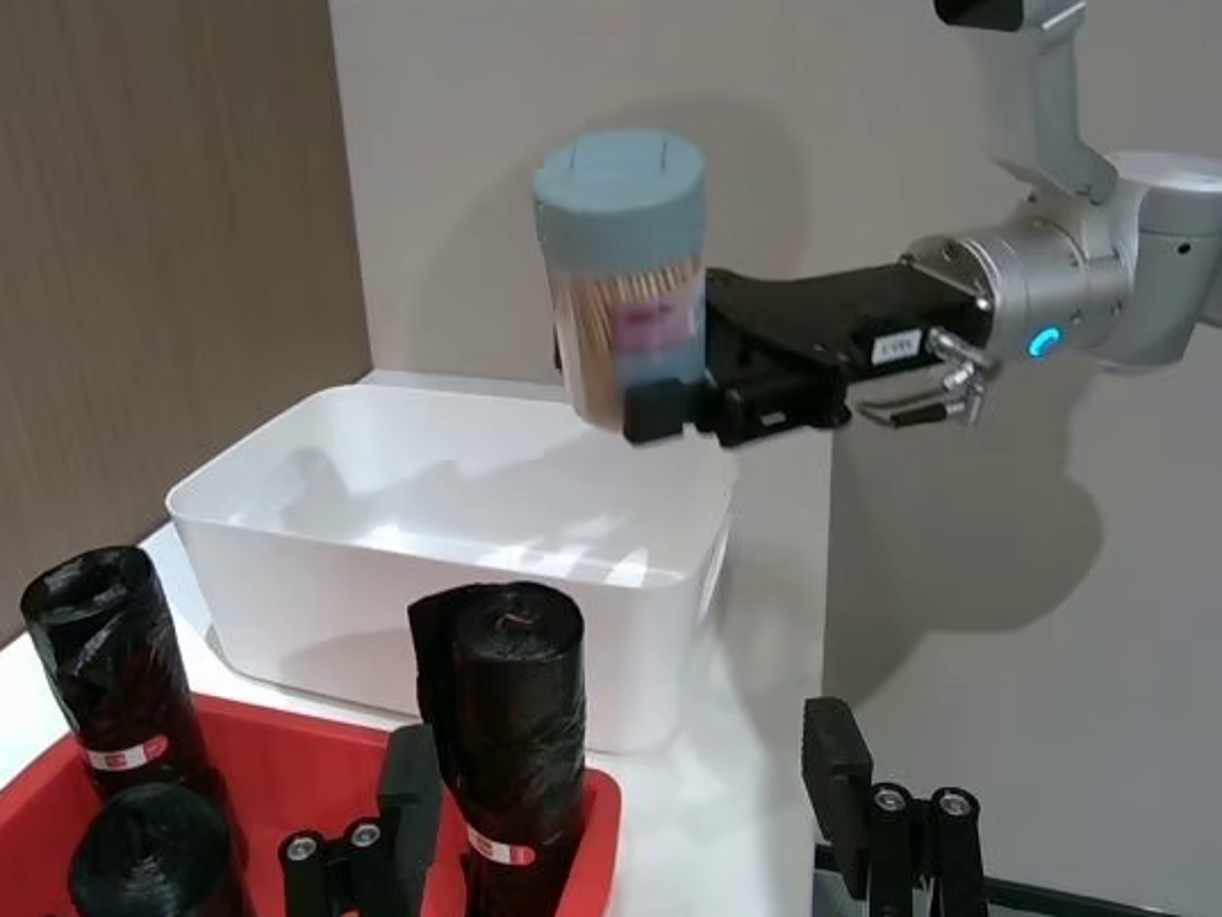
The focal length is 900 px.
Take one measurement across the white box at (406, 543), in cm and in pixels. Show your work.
Real span ≈ 29.5 cm
Opposite edges: (167, 498), (708, 600)
Apparent span = √((708 - 167)² + (600 - 498)²) = 551 px
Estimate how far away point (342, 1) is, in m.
0.84
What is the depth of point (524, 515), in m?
0.64
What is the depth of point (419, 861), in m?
0.16
